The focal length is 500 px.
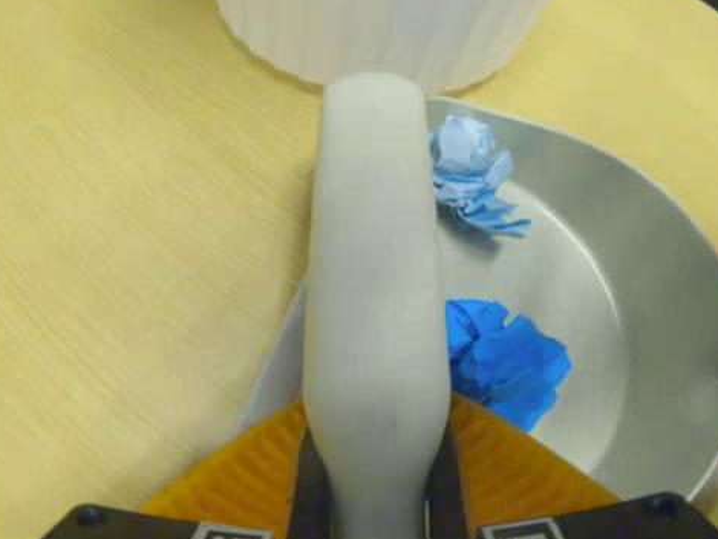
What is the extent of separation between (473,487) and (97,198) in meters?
0.193

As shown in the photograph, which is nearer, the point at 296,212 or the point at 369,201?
the point at 369,201

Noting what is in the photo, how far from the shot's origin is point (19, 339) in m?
0.175

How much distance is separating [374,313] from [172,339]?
106 mm

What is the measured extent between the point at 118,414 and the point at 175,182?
0.385 ft

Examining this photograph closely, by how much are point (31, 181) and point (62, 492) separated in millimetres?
161

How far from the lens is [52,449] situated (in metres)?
0.167

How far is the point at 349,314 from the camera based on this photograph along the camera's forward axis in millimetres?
121

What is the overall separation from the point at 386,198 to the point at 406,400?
60 mm

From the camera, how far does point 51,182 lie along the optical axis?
0.193 metres

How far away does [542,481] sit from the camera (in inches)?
3.96

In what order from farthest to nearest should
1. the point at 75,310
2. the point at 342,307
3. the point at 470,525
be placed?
the point at 75,310, the point at 342,307, the point at 470,525

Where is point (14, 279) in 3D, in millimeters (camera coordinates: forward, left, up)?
(179, 151, -14)

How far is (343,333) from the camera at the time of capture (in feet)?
0.394

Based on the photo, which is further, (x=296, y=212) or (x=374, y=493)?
(x=296, y=212)

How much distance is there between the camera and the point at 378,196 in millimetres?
130

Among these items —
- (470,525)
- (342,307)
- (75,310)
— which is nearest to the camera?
(470,525)

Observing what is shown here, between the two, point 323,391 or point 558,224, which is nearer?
point 323,391

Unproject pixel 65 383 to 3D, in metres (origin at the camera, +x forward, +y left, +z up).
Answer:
(0.176, 0.122, -0.061)

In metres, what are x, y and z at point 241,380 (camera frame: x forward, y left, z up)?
(0.191, 0.047, -0.052)

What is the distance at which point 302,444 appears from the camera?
0.124 meters

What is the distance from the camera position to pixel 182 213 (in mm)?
202
